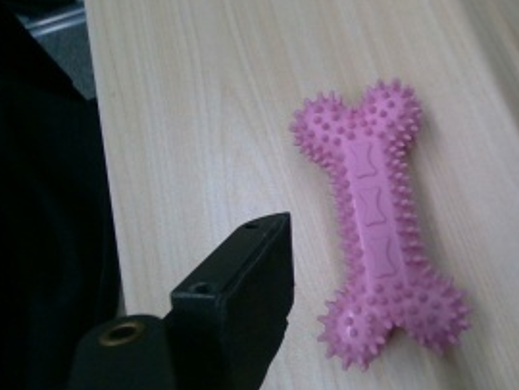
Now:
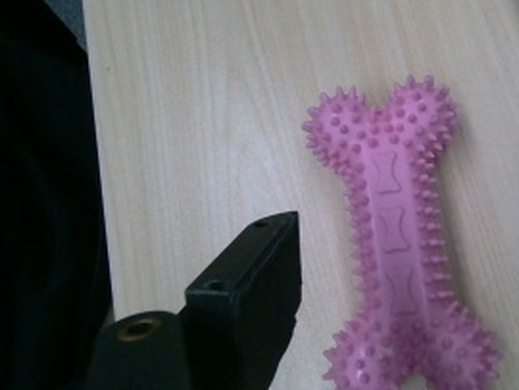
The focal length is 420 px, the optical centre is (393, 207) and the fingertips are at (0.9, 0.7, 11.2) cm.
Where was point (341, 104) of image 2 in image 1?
[322, 106]
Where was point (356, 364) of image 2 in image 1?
[346, 321]
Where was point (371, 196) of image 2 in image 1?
[352, 180]
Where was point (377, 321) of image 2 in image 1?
[362, 285]
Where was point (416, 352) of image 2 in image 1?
[397, 307]
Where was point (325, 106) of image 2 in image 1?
[309, 109]
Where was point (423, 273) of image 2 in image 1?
[400, 241]
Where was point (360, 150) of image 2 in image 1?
[340, 142]
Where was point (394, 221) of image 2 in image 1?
[372, 199]
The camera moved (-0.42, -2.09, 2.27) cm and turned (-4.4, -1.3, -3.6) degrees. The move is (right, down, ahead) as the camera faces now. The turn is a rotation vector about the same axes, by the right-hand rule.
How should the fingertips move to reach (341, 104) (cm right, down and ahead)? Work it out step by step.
Same point in image 1: (322, 106)
Lens distortion: small
Without the rotation = (322, 106) rotated by (4.4, 1.3, 3.6) degrees = (338, 68)
Disparity in y = 68 − 104 = -36 px
Pixels from centre = 68 − 207 = -139 px
Depth = (focal length × move down − pixels from centre × move ahead) ÷ disparity = (420 × (-2.09) − (-139) × 2.27) ÷ (-36) = (-877.8 − (-315.53)) ÷ (-36) = -562.27 ÷ (-36) = 15.6 cm
Right of the camera = (x − centre x) × depth ÷ focal length = (341 − 393) × 15.6 ÷ 420 = -1.9 cm
Down from the camera = (y − centre y) × depth ÷ focal length = (104 − 207) × 15.6 ÷ 420 = -3.8 cm
Offset = (right, down, depth) − fingertips = (-1.9, -3.8, 15.6) − (0.9, 0.7, 11.2) = (-2.8, -4.5, 4.4) cm
Would the fingertips close on that exact spot? no
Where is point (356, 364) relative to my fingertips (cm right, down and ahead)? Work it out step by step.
Same point in image 1: (346, 321)
Lens distortion: small
Without the rotation = (346, 321) rotated by (4.4, 1.3, 3.6) degrees = (350, 284)
Disparity in y = 284 − 364 = -80 px
Pixels from centre = 284 − 207 = 77 px
Depth = (focal length × move down − pixels from centre × move ahead) ÷ disparity = (420 × (-2.09) − 77 × 2.27) ÷ (-80) = (-877.8 − 174.79) ÷ (-80) = -1052.59 ÷ (-80) = 13.2 cm
Right of the camera = (x − centre x) × depth ÷ focal length = (356 − 393) × 13.2 ÷ 420 = -1.2 cm
Down from the camera = (y − centre y) × depth ÷ focal length = (364 − 207) × 13.2 ÷ 420 = 4.9 cm
Offset = (right, down, depth) − fingertips = (-1.2, 4.9, 13.2) − (0.9, 0.7, 11.2) = (-2.1, 4.2, 2.0) cm
Would the fingertips close on that exact spot? no
